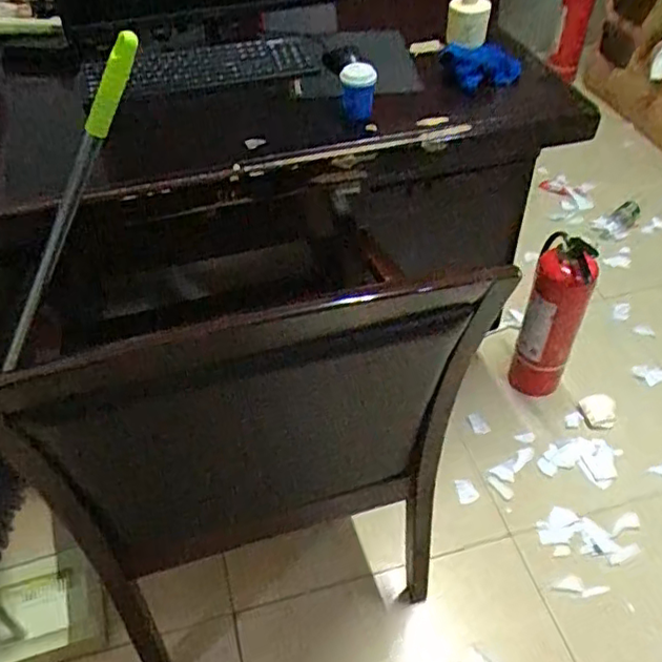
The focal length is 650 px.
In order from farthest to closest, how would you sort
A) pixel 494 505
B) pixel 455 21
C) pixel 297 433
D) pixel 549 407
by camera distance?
pixel 549 407 → pixel 494 505 → pixel 455 21 → pixel 297 433

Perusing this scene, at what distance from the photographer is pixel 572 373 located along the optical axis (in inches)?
61.60

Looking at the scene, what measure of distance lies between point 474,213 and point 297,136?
1.232ft

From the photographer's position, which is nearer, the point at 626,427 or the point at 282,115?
the point at 282,115

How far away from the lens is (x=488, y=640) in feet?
3.91

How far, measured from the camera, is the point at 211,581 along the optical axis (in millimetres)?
1254

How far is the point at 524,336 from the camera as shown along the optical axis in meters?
1.48

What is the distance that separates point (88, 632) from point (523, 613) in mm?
809

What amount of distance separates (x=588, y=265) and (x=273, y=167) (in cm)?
68.0

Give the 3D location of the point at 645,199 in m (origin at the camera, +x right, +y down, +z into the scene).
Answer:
(1.008, -0.422, 2.074)

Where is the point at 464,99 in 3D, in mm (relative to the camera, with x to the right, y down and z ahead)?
(245, -423, 1183)

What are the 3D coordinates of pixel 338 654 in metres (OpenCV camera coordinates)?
(0.014, 0.594, 1.192)

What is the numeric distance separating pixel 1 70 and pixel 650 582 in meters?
1.65

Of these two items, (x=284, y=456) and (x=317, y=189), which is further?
(x=317, y=189)

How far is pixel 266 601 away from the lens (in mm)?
1249

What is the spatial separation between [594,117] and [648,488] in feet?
2.62

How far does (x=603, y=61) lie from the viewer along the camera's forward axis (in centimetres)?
245.8

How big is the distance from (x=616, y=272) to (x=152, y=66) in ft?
4.51

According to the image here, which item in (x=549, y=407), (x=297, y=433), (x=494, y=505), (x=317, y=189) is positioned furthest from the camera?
(x=549, y=407)

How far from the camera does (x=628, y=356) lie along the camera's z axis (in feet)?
5.33

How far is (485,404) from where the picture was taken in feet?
5.07

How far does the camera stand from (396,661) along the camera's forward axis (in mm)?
1174

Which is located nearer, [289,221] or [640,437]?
[289,221]
